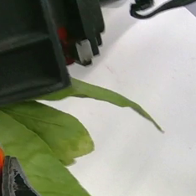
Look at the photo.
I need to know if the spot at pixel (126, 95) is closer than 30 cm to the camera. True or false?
False
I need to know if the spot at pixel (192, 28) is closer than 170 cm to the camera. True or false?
True
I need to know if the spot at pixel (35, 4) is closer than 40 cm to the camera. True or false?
True
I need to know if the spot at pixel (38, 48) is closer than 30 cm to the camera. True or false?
True
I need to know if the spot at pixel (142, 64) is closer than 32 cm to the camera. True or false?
False
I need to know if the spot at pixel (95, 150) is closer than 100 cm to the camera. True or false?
True
